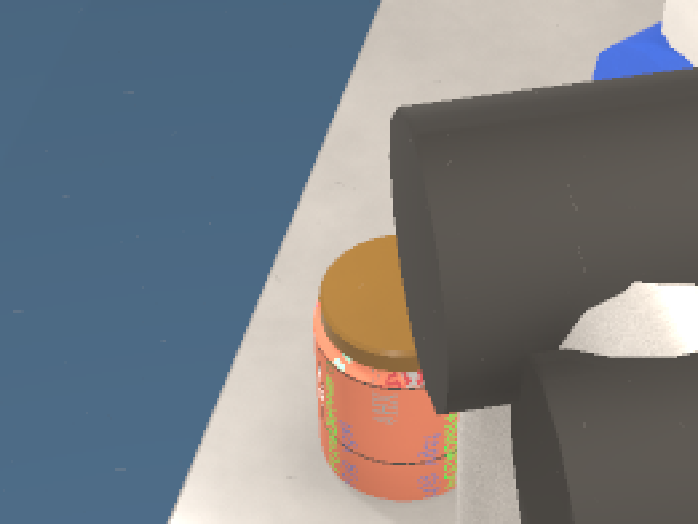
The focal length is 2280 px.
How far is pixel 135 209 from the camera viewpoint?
102.88 inches

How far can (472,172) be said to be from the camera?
73.8cm

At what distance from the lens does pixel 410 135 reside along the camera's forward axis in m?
0.754

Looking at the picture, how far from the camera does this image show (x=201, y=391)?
242.2cm

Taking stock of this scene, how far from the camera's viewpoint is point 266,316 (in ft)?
4.101

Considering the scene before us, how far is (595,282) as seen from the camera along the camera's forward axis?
73.6 cm
